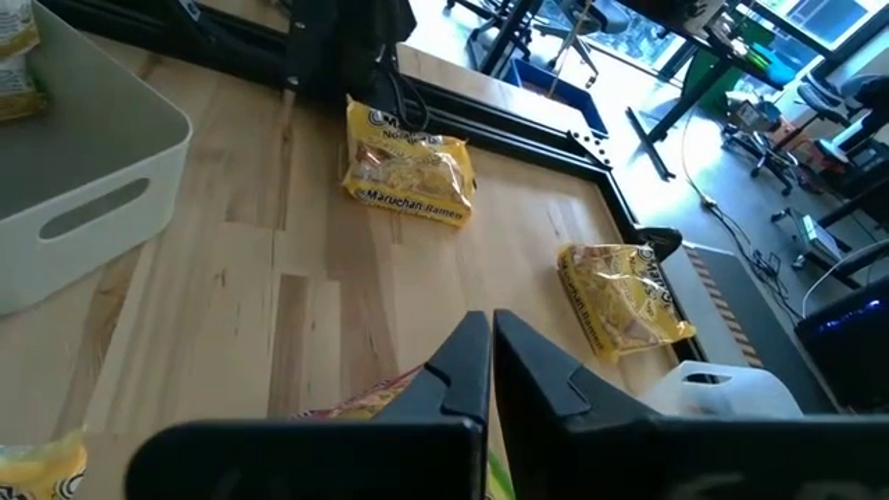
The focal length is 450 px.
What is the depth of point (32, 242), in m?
0.212
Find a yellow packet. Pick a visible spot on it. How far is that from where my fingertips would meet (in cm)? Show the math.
Where the fingertips would meet: pixel (496, 327), depth ≈ 10.9 cm
Yellow packet: pixel (621, 300), depth ≈ 43.1 cm
Ahead = object depth - fingertip depth = 43.1 - 10.9 = 32.2 cm
Right of the fingertips ≈ 15.1 cm
Down from the fingertips ≈ 3.0 cm
Straight-line distance = √(ahead² + right² + down²) = √(32.2² + 15.1² + 3.0²) = 35.7 cm
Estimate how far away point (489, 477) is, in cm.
27.3
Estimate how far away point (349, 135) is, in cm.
41.0
